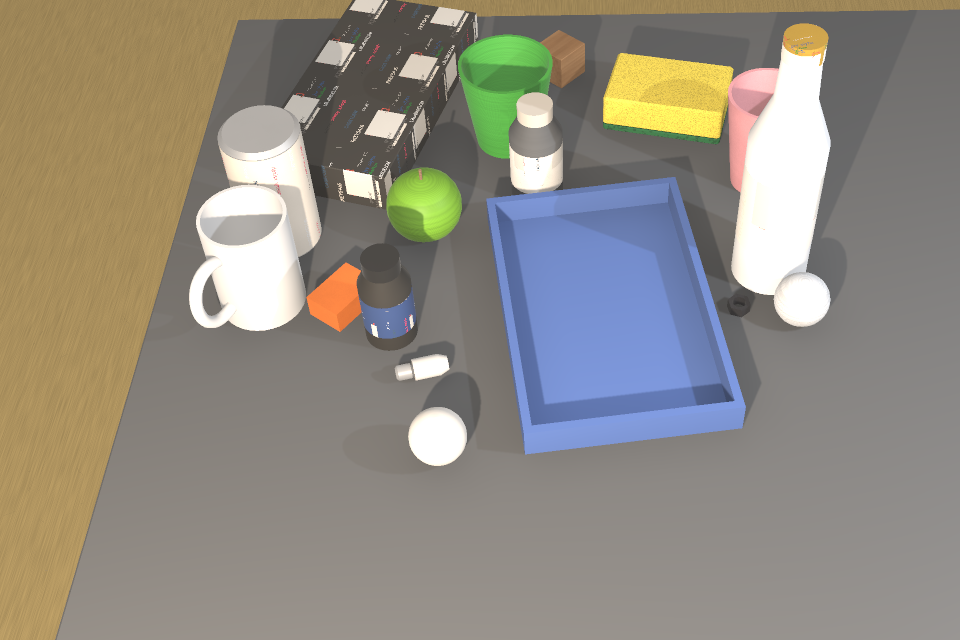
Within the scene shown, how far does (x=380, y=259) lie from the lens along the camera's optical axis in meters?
0.968

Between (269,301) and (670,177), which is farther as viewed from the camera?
(670,177)

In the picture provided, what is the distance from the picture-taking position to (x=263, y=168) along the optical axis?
1008 mm

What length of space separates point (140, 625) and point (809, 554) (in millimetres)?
458

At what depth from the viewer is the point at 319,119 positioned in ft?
3.780

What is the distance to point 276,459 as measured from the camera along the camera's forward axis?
0.957 meters

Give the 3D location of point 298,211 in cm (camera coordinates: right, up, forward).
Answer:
(-14.9, 8.9, 105.5)

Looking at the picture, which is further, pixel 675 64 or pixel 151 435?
pixel 675 64

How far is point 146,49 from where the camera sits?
2820mm

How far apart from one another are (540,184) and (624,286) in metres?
0.121

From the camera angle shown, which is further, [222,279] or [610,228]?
[610,228]

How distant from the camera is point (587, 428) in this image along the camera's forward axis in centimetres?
93.1

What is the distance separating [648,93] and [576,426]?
14.51 inches

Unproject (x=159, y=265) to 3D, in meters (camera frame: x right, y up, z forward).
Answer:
(-0.593, 0.101, 2.380)

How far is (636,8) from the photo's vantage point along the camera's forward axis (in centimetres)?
281.8

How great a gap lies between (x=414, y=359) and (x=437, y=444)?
0.099 m

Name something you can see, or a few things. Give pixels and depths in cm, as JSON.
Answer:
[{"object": "ball", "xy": [437, 436], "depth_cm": 91.5}, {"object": "bottle", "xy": [535, 146], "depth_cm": 106.7}]

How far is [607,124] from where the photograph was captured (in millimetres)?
1176
